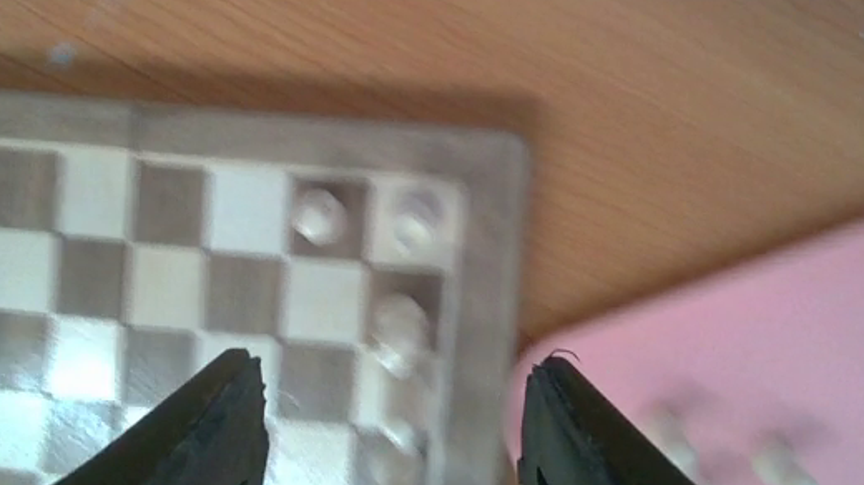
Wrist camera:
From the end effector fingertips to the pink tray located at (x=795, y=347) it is two hundred twenty-six millimetres.
